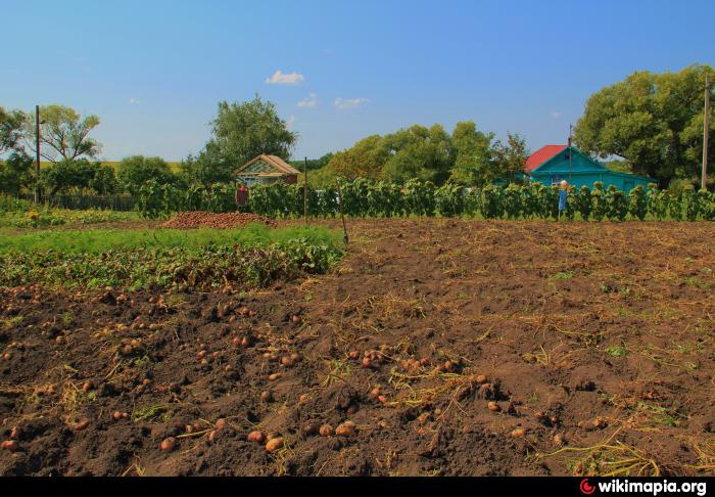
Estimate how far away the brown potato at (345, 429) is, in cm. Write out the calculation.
Edge pixels: (335, 428), (356, 428)
Real span ~ 13.0 cm
Apparent span = 356 - 335 = 21 px
Focal length ~ 550 px
Distance from the camera = focal length * real span / apparent span = 550 * 13.0 / 21 = 340.5 cm
